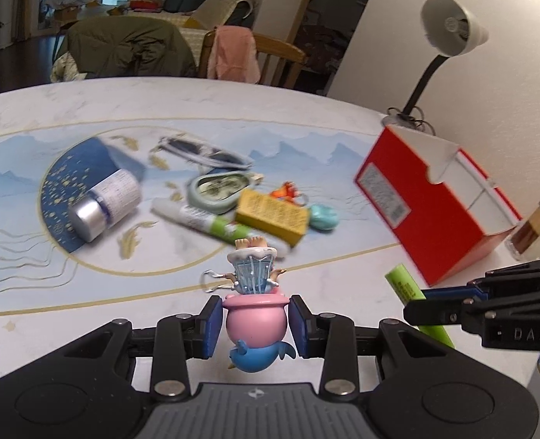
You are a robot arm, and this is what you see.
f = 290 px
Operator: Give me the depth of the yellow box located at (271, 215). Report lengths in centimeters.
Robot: about 29.2 cm
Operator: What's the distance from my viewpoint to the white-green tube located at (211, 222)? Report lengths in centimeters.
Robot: about 28.0 cm
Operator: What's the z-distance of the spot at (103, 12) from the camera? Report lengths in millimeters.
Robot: about 2390 mm
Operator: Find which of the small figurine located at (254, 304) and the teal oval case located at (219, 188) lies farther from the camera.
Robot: the teal oval case
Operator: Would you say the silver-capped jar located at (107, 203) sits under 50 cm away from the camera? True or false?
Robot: true
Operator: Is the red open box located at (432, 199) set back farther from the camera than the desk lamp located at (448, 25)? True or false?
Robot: false
